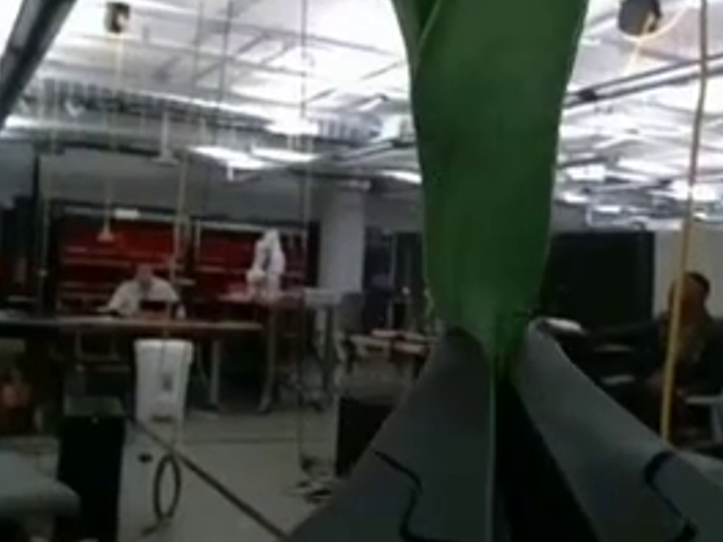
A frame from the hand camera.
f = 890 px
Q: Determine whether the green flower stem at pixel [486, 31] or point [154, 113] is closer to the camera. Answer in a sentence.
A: The green flower stem at pixel [486, 31] is closest.
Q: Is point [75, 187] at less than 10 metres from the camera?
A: Yep
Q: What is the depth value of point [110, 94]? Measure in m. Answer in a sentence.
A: The depth is 5.5 metres.
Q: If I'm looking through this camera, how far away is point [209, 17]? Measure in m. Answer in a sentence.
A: It's roughly 5.2 metres from the lens.
